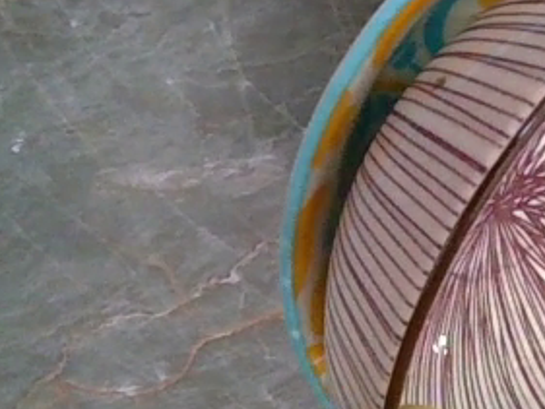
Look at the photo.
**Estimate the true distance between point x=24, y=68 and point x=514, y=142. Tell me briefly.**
The vector from point x=24, y=68 to point x=514, y=142 has a length of 10.4 centimetres.

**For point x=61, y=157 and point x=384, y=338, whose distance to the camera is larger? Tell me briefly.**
Between point x=61, y=157 and point x=384, y=338, the object deeper in the scene is point x=61, y=157.

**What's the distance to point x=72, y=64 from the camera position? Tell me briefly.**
Along the camera's viewing axis, point x=72, y=64 is 15.2 centimetres out.

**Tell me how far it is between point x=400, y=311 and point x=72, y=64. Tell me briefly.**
The Euclidean distance from point x=400, y=311 to point x=72, y=64 measures 9.4 centimetres.

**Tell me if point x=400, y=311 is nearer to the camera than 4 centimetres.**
no

